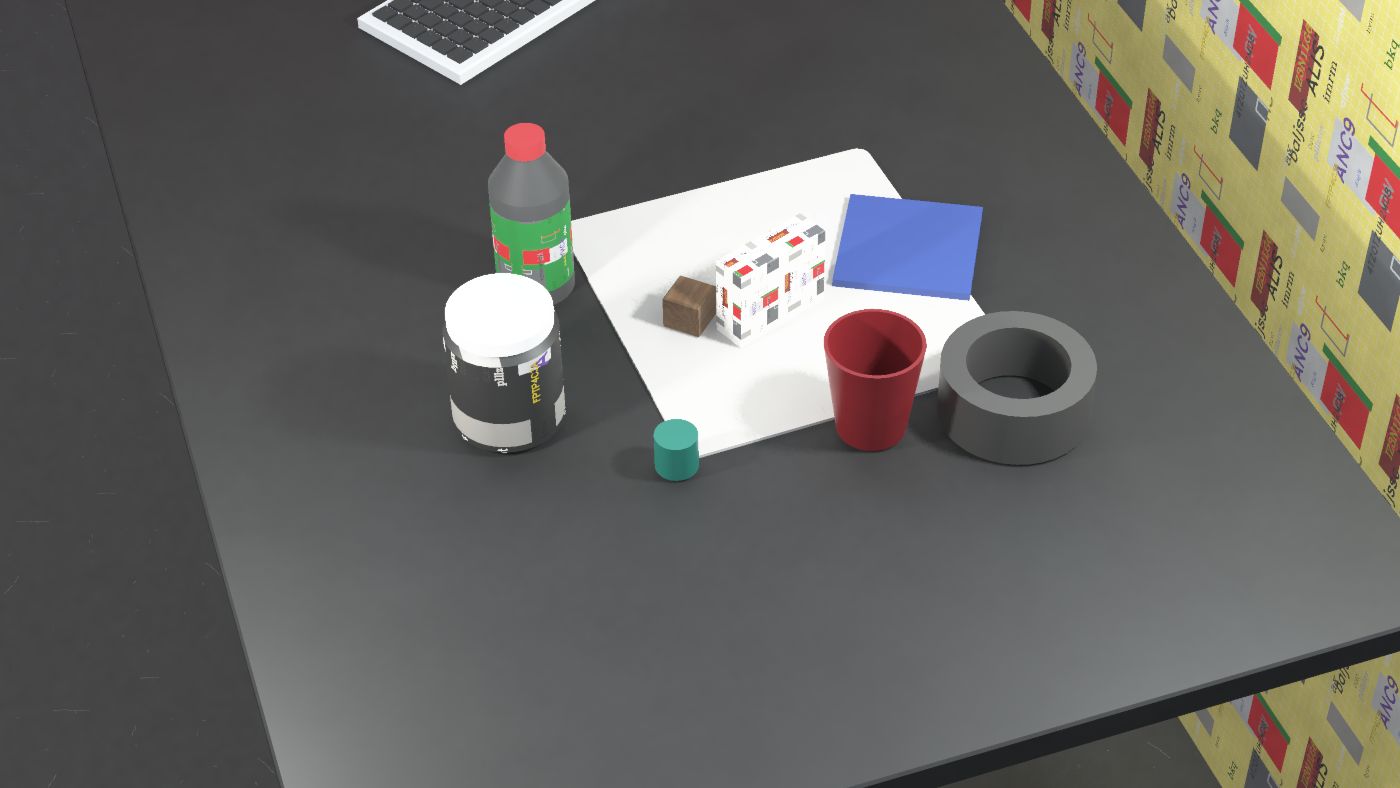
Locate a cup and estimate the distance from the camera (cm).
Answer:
(873, 375), 169.7 cm

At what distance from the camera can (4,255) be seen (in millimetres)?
3251

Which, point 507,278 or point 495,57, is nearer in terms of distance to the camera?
point 507,278

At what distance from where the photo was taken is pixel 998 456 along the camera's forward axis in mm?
1745

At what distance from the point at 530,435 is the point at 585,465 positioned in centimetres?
4.5

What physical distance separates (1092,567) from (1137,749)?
1.003m

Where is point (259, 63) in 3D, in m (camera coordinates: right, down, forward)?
(-0.385, -0.289, 2.121)

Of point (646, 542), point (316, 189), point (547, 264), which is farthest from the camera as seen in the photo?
point (316, 189)

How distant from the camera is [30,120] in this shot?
3.467 metres

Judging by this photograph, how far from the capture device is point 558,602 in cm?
166.1

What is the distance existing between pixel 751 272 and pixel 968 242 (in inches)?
8.39

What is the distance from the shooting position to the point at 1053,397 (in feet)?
5.670

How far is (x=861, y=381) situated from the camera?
66.94 inches

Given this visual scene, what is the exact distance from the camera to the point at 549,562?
168.8 centimetres

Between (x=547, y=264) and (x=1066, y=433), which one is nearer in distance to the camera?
(x=1066, y=433)

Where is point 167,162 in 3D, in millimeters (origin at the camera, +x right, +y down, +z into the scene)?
(-443, -193, 2021)

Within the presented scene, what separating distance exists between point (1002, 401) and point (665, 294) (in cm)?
30.2

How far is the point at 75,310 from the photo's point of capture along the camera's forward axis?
3.169 meters

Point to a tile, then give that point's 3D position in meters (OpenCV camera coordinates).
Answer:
[908, 247], at (0.164, -0.116, 1.913)
